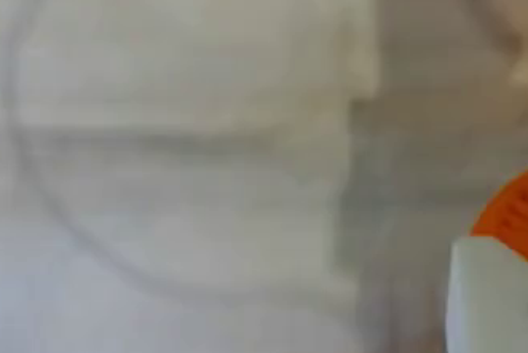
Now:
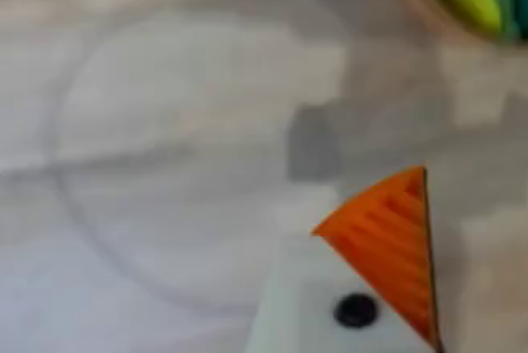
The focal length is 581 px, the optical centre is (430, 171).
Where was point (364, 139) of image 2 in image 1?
[461, 157]
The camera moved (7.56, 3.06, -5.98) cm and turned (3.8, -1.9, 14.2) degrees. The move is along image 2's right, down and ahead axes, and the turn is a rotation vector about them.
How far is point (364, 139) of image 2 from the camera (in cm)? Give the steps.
Same point in image 1: (461, 157)
Lens distortion: small
With the camera's turn undone = (461, 157) rotated by (-3.8, 1.9, -14.2) degrees = (481, 186)
Shift in x = 481 − 364 = 117 px
Pixels from centre = 481 − 430 = 51 px
Depth = (focal length × move right − pixels from centre × move ahead) / shift = (581 × 7.56 − 51 × (-5.98)) / 117 = (4392.36 − (-304.98)) / 117 = 4697.34 / 117 = 40.1 cm
